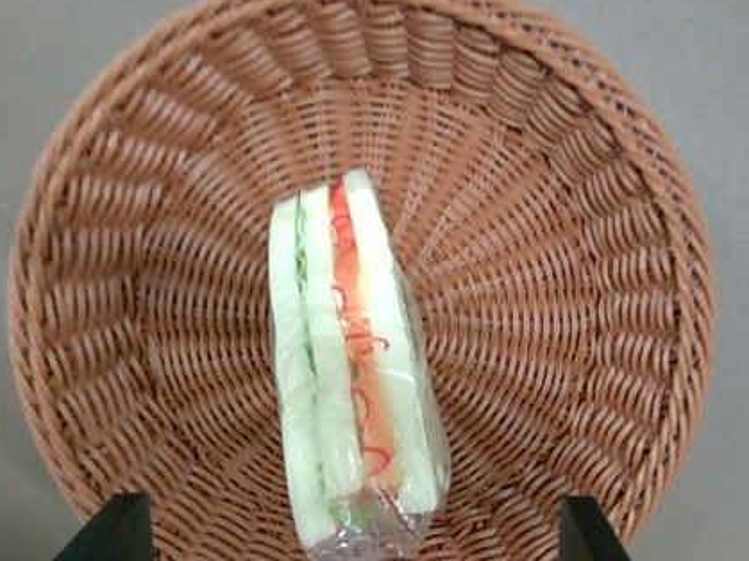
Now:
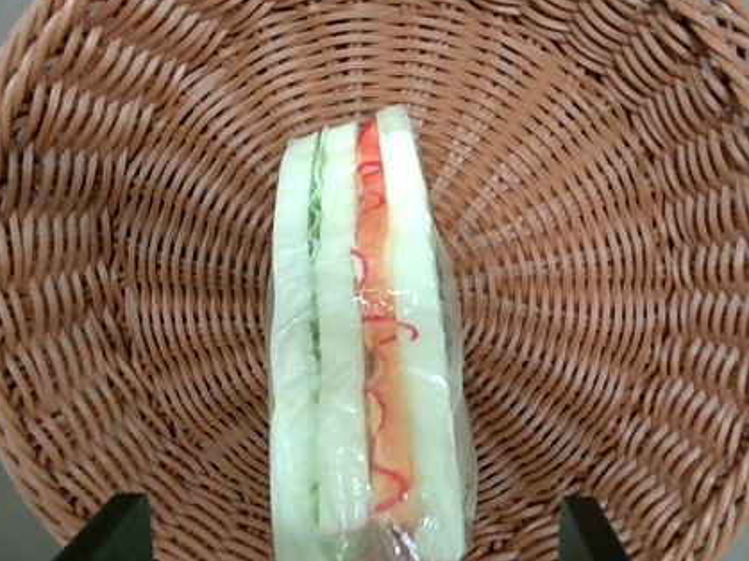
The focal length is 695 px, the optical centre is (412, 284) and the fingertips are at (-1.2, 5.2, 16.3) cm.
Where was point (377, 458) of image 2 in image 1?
[365, 441]
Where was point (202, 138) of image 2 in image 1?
[204, 208]
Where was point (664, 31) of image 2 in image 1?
[558, 93]
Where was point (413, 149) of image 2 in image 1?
[374, 202]
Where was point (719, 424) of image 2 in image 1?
[644, 399]
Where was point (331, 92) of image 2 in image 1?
[305, 162]
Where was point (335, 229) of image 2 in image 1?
[317, 271]
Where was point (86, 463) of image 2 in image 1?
[128, 486]
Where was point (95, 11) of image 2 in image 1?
[115, 118]
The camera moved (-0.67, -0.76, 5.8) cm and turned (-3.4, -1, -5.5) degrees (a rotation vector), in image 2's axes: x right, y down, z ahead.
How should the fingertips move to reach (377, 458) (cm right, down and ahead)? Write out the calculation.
Match in image 1: (365, 441)
Lens distortion: small
With the camera's turn undone = (365, 441) rotated by (3.4, 1, 5.5) degrees = (365, 394)
Shift in y = 394 - 458 = -64 px
Pixels from centre = 394 - 284 = 110 px
Depth = (focal length × move down - pixels from centre × move ahead) / shift = (695 × (-0.76) - 110 × 5.8) / (-64) = (-528.2 - 638) / (-64) = -1166.2 / (-64) = 18.2 cm
Right of the camera = (x - centre x) × depth / focal length = (377 - 412) × 18.2 / 695 = -0.9 cm
Down from the camera = (y - centre y) × depth / focal length = (458 - 284) × 18.2 / 695 = 4.6 cm
Offset = (right, down, depth) - fingertips = (-0.9, 4.6, 18.2) - (-1.2, 5.2, 16.3) = (0.3, -0.6, 1.9) cm
Would closing now pinch that exact spot? no
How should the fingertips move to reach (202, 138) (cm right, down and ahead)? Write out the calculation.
Match in image 1: (204, 208)
Lens distortion: small
With the camera's turn undone = (204, 208) rotated by (3.4, 1, 5.5) degrees = (226, 147)
Shift in x = 226 - 202 = 24 px
Pixels from centre = 226 - 412 = -186 px
Depth = (focal length × move right - pixels from centre × move ahead) / shift = (695 × (-0.67) - (-186) × 5.8) / 24 = (-465.65 - (-1078.8)) / 24 = 613.15 / 24 = 25.5 cm
Right of the camera = (x - centre x) × depth / focal length = (202 - 412) × 25.5 / 695 = -7.7 cm
Down from the camera = (y - centre y) × depth / focal length = (138 - 284) × 25.5 / 695 = -5.4 cm
Offset = (right, down, depth) - fingertips = (-7.7, -5.4, 25.5) - (-1.2, 5.2, 16.3) = (-6.5, -10.6, 9.2) cm
Would closing now pinch that exact spot? no
